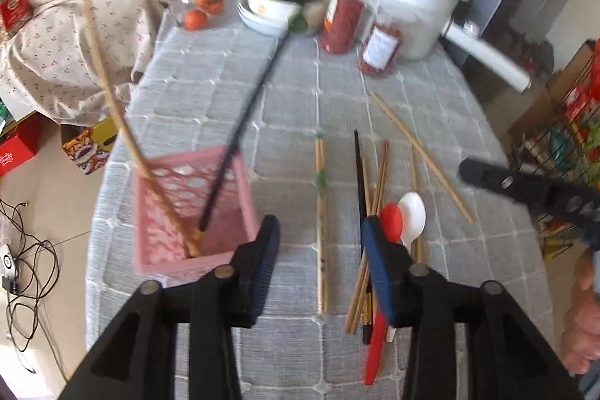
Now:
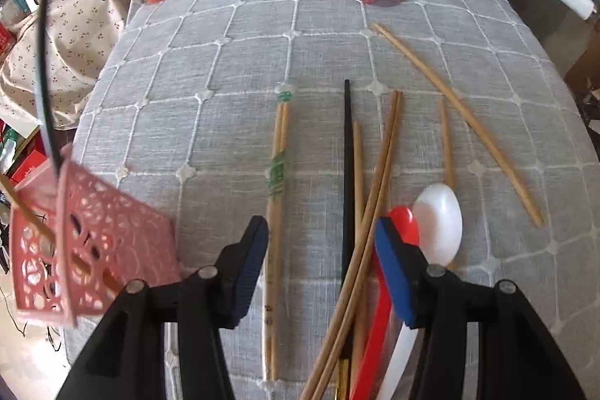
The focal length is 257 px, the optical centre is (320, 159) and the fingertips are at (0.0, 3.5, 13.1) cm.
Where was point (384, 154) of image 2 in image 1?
[380, 176]
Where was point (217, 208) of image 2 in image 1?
[279, 201]
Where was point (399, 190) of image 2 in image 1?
[387, 196]
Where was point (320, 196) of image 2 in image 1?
[345, 197]
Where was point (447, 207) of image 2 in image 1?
[417, 206]
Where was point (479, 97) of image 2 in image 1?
[433, 146]
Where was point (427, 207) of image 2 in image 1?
[405, 204]
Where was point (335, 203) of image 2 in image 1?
[354, 202]
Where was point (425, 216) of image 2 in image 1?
[404, 209]
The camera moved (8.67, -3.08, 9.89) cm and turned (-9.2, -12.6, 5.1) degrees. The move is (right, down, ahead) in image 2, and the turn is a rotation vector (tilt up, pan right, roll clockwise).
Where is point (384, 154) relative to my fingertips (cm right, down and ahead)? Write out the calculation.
In image 1: (380, 176)
Lens distortion: small
With the camera's turn undone = (380, 176) rotated by (9.2, 12.6, -5.1) degrees = (444, 126)
Disparity in x = 444 - 384 = 60 px
Pixels from centre = 444 - 320 = 124 px
Depth = (focal length · move right - pixels from centre · move ahead) / disparity = (257 · 8.67 - 124 · 9.89) / 60 = (2228.19 - 1226.36) / 60 = 1001.83 / 60 = 16.7 cm
Right of the camera = (x - centre x) · depth / focal length = (384 - 320) · 16.7 / 257 = 4.2 cm
Down from the camera = (y - centre y) · depth / focal length = (154 - 159) · 16.7 / 257 = -0.3 cm
Offset = (right, down, depth) - fingertips = (4.2, -0.3, 16.7) - (0.0, 3.5, 13.1) = (4.2, -3.8, 3.6) cm
Between the fingers? no
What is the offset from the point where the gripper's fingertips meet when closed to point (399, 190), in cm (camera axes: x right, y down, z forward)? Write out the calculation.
In image 1: (387, 196)
Lens distortion: small
With the camera's turn undone = (387, 196) rotated by (9.2, 12.6, -5.1) degrees = (453, 147)
Disparity in x = 453 - 399 = 54 px
Pixels from centre = 453 - 320 = 133 px
Depth = (focal length · move right - pixels from centre · move ahead) / disparity = (257 · 8.67 - 133 · 9.89) / 54 = (2228.19 - 1315.37) / 54 = 912.82 / 54 = 16.9 cm
Right of the camera ≈ 5.4 cm
Down from the camera ≈ 2.1 cm
Offset = (right, down, depth) - fingertips = (5.4, 2.1, 16.9) - (0.0, 3.5, 13.1) = (5.4, -1.4, 3.8) cm
Between the fingers? no
